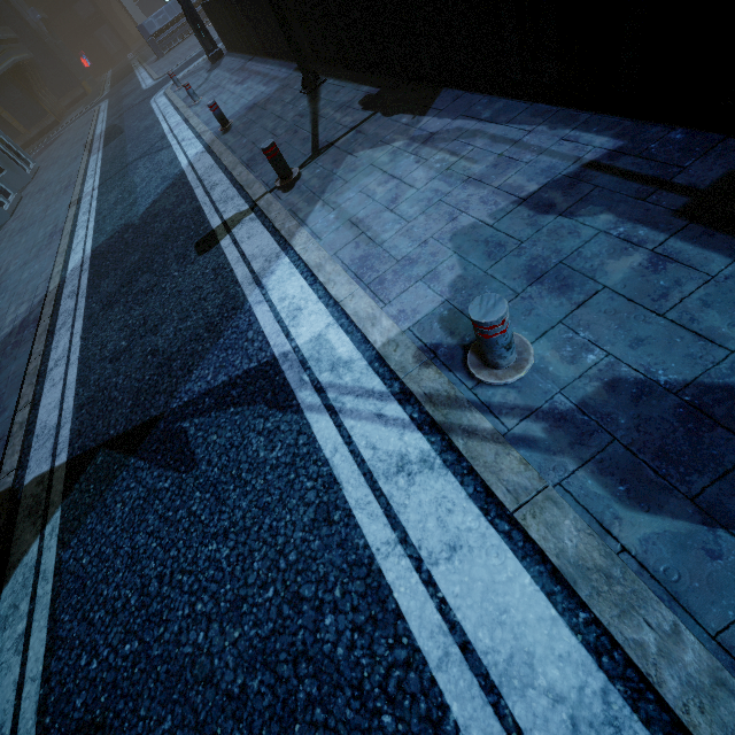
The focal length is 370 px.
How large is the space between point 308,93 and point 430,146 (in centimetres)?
479

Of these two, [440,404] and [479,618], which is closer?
[479,618]

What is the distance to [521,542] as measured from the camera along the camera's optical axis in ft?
6.79

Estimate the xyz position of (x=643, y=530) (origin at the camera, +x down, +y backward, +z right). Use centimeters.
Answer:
(82, -187, 140)

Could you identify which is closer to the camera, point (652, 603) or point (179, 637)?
point (652, 603)

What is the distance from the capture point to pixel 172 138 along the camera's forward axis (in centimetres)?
1121

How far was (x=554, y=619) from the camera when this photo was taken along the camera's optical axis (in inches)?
72.6

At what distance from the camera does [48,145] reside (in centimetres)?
2638

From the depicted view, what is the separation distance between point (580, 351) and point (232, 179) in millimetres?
7160

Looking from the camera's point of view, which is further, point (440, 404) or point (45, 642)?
point (45, 642)

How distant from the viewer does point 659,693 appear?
1548 millimetres

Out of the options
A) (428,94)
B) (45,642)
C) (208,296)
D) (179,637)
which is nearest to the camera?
(179,637)

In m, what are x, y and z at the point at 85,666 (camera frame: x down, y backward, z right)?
(2.23, -2.74, -2.10)

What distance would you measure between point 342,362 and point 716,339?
2.58 metres

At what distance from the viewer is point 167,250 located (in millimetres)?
6504

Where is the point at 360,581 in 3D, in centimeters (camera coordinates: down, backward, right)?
(133, -228, -5)

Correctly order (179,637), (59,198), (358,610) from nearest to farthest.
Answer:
(358,610)
(179,637)
(59,198)

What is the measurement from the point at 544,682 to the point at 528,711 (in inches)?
5.6

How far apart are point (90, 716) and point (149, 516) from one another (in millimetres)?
1309

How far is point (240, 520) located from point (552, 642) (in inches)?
86.1

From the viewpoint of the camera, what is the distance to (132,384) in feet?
15.1

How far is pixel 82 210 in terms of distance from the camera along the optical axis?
1102cm

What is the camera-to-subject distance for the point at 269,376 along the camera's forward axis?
3.64m
